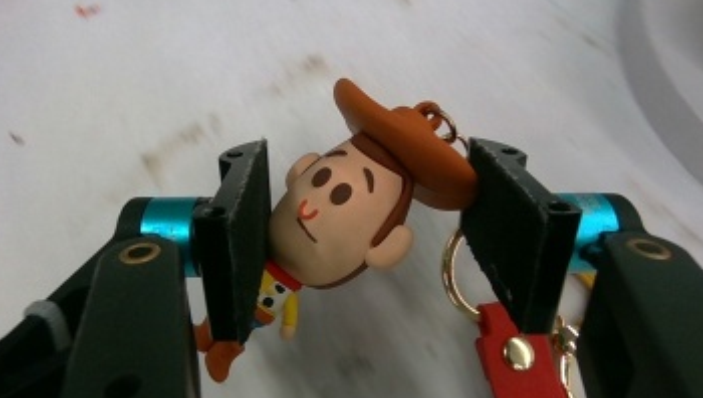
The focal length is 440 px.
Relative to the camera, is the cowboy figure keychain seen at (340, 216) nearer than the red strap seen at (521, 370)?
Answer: Yes.
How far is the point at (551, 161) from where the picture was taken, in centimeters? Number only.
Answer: 13.9
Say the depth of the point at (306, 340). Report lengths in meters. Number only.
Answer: 0.121
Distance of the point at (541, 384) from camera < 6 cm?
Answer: No.
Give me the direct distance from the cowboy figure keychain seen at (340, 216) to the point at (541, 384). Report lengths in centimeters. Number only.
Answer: 6.8
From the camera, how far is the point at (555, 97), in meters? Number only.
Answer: 0.149
